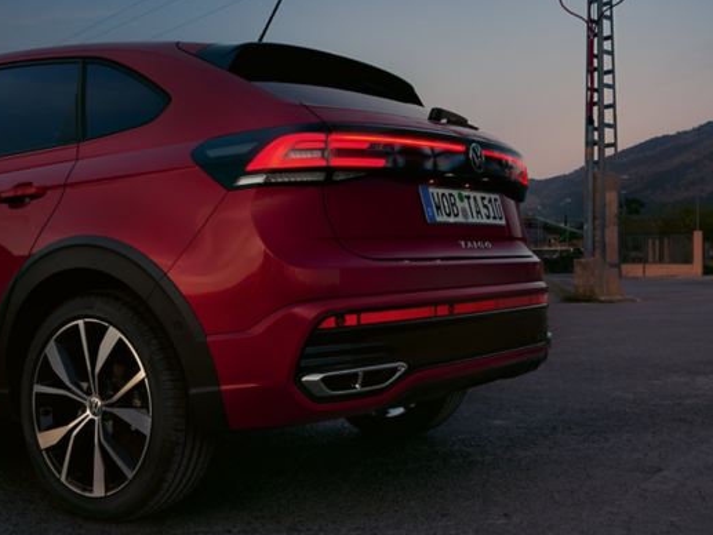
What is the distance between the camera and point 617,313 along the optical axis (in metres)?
15.1

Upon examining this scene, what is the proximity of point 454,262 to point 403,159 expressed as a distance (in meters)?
0.44

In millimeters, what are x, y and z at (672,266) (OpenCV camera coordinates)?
(18760, -40, 52047)

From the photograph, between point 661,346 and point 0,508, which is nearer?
point 0,508

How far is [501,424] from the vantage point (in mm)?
4939

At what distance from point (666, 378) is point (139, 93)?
486 centimetres

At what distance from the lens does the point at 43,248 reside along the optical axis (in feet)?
10.9

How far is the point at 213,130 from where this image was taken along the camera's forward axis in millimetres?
3071

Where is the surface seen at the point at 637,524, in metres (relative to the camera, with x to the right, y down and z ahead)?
(0.99, 0.91, 3.11)

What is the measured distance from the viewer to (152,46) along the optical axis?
11.6ft

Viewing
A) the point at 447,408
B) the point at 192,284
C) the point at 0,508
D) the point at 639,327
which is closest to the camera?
the point at 192,284

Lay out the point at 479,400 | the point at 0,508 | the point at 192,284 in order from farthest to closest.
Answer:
the point at 479,400, the point at 0,508, the point at 192,284

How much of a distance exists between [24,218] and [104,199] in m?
0.45

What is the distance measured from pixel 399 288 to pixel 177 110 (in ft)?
3.38

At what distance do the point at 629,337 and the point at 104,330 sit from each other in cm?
819

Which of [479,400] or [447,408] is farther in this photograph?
[479,400]

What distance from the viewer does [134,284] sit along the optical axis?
10.0 ft

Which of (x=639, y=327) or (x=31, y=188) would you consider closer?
(x=31, y=188)

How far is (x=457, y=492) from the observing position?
3553 millimetres

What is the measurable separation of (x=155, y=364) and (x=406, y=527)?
105 cm

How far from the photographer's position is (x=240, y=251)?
9.48ft

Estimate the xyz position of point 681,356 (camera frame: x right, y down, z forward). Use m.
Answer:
(3.04, 0.83, 8.18)

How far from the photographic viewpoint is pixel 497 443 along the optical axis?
445cm
